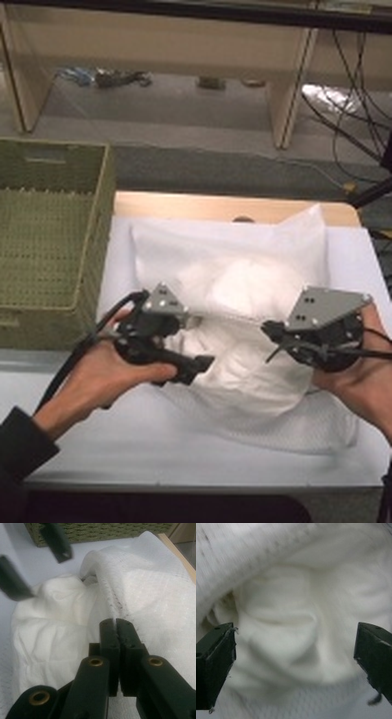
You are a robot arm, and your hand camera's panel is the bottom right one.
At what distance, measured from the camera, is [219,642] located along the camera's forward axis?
0.259ft

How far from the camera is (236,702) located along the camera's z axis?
6.52 inches

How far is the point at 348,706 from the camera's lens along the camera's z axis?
0.188m

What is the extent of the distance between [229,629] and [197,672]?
1.25 inches

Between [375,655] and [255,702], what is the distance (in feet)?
0.420

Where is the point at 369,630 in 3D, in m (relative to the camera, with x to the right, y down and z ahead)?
(0.039, 0.005, 0.094)

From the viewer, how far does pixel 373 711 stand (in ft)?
0.625

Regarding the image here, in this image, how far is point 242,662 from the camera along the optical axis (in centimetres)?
15.1

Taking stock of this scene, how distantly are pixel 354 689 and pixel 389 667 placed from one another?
12.7cm

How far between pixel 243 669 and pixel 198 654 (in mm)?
89

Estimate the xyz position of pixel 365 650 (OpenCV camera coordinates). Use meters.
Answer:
(0.037, 0.016, 0.095)

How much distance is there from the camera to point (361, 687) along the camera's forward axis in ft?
0.643

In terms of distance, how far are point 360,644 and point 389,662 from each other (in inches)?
0.89

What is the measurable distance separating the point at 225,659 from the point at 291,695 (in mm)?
108

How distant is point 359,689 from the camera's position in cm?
19.5

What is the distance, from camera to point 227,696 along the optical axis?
0.165 meters

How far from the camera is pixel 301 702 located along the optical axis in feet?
0.579

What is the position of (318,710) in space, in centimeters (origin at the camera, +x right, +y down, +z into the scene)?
(2.4, 9.0, 17.9)
